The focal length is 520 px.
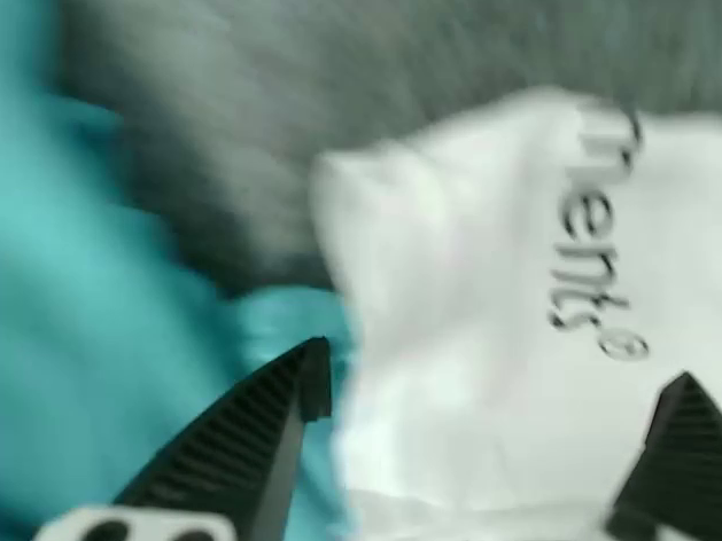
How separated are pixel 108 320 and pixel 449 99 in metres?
0.094

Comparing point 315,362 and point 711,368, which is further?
point 711,368

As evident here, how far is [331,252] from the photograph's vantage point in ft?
0.466

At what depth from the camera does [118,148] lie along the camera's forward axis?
0.128 metres

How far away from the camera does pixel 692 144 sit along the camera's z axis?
13.4 centimetres

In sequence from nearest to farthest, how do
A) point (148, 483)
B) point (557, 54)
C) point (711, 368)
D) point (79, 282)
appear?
1. point (148, 483)
2. point (79, 282)
3. point (557, 54)
4. point (711, 368)

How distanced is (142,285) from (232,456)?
41 mm

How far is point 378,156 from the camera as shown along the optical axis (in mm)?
133

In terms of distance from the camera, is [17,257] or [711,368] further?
[711,368]

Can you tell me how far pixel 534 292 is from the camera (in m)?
0.149

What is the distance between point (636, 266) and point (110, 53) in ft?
0.485

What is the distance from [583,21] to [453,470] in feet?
0.452

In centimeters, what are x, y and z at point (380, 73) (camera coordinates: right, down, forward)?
(0.5, -4.8, 12.6)

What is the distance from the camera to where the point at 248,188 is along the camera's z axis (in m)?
0.135

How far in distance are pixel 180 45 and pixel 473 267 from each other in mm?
94

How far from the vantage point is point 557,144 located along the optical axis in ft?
0.438

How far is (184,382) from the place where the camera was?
0.116 m

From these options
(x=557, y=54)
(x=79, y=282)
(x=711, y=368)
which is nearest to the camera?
(x=79, y=282)

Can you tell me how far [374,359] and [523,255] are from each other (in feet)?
0.173

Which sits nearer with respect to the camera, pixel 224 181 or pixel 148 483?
pixel 148 483

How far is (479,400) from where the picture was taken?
0.162 m

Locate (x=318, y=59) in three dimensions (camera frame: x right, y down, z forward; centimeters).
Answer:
(-1.0, -5.1, 12.5)

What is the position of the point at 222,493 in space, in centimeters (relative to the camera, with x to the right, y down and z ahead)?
(-2.2, 3.6, 8.3)
